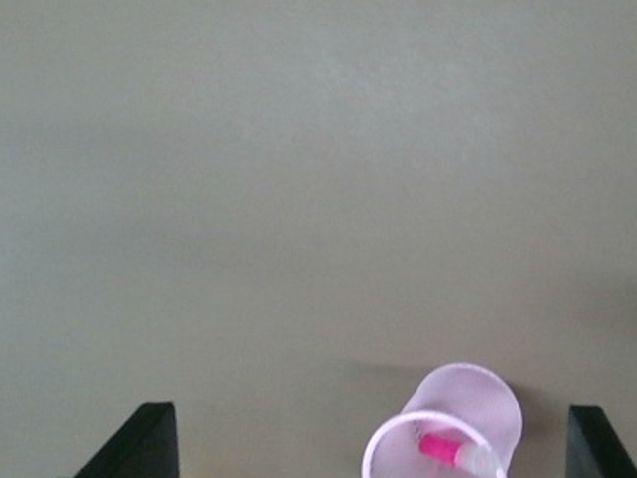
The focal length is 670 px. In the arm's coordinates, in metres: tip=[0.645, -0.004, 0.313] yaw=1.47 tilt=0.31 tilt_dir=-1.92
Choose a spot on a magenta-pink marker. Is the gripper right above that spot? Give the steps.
Magenta-pink marker: at (444, 449)
Spot straight below the gripper: (534, 277)
Offset right in the image ~ -0.064 m
Offset up in the image ~ -0.124 m
Image right, in the arm's axes = (cos(yaw), sin(yaw)) = (cos(1.47), sin(1.47)) = (0.101, 0.995)
Image up, in the arm's axes = (-sin(yaw), cos(yaw)) = (-0.995, 0.101)
Move = offset right * image right + offset up * image up = -0.064 * (0.101, 0.995) + (-0.124) * (-0.995, 0.101) = (0.117, -0.076) m
Goal = tip + move = (0.645, -0.004) + (0.117, -0.076) = (0.762, -0.080) m
Distance to move = sqrt(0.117**2 + (-0.076)**2) = 0.140 m
Lined up (within 0.02 m)? 0.140 >= 0.02, so no
